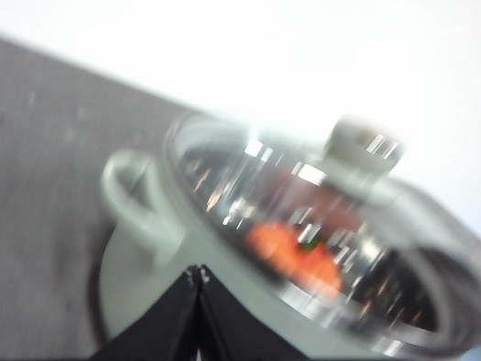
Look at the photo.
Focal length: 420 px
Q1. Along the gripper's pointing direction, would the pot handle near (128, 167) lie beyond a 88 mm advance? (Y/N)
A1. Y

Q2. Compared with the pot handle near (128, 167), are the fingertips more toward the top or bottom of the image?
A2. bottom

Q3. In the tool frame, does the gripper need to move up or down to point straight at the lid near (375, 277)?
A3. down

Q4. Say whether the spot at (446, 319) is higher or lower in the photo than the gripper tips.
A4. lower

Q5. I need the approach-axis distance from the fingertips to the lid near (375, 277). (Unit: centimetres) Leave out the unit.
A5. 20.0

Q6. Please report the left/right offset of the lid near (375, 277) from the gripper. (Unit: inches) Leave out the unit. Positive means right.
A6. 6.1

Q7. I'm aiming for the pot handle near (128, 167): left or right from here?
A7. left

